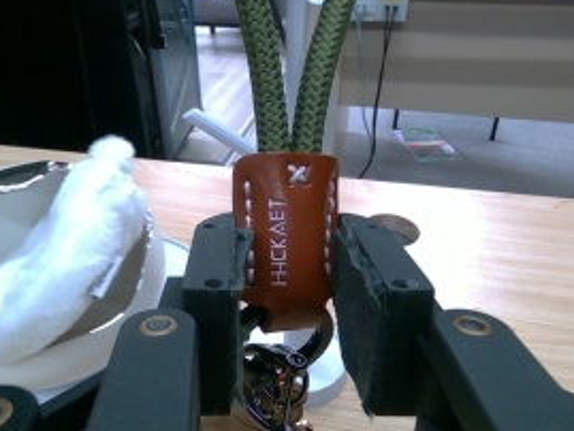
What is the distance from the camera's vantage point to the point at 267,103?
3.65 inches

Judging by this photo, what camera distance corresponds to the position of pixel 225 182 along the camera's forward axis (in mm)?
478

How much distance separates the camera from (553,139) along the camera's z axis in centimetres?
207.5

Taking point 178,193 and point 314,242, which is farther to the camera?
point 178,193

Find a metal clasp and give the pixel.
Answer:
(276, 382)

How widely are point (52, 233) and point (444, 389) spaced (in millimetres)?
184

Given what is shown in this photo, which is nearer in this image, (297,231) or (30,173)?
(297,231)

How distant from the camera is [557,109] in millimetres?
1408

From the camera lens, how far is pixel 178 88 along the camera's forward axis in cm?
173.7

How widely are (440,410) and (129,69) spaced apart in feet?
4.836

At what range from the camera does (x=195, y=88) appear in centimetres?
194.8

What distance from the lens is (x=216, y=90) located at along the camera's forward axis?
99.42 inches

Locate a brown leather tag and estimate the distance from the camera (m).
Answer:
(284, 240), 0.092 m

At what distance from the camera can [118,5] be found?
1.270 meters

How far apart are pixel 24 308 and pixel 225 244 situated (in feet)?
0.455

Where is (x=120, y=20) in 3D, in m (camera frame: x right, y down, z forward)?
(-0.476, -0.556, 1.297)

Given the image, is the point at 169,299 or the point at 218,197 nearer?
the point at 169,299

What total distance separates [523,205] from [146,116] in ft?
4.286

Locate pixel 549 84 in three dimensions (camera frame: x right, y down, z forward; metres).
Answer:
(0.733, -0.369, 1.369)
